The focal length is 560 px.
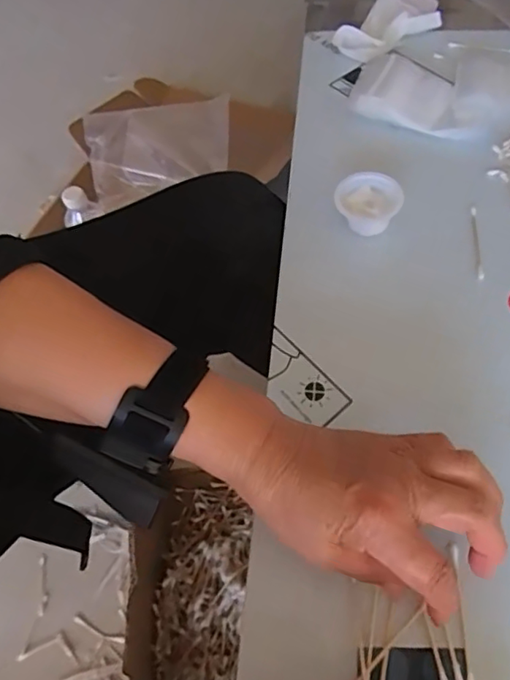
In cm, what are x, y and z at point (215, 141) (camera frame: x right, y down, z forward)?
(-6.6, -36.5, 100.3)

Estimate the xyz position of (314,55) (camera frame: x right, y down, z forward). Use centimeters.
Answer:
(6.7, -31.5, 58.7)

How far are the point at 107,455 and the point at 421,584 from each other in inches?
6.97

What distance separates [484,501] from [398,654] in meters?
0.101

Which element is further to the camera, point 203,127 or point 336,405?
point 203,127

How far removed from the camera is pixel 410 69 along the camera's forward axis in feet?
1.738

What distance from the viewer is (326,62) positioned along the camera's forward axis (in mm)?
576

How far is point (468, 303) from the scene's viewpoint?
16.04 inches

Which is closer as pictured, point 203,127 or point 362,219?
point 362,219

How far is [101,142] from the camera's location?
1053mm

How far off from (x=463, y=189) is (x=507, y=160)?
0.053 meters

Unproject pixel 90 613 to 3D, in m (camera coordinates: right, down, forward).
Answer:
(-0.201, 0.341, 0.775)

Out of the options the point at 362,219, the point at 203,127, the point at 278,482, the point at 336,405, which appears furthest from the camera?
the point at 203,127

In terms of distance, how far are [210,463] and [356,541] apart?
0.085 m

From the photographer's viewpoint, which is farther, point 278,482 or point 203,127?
point 203,127

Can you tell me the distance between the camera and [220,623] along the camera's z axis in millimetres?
679

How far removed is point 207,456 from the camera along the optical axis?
1.009 feet

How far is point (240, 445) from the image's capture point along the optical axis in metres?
0.303

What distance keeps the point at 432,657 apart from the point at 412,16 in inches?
22.66

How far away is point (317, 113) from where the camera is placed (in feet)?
1.818

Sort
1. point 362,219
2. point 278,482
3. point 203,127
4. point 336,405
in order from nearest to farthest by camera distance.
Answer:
point 278,482
point 336,405
point 362,219
point 203,127

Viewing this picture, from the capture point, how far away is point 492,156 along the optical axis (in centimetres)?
46.1
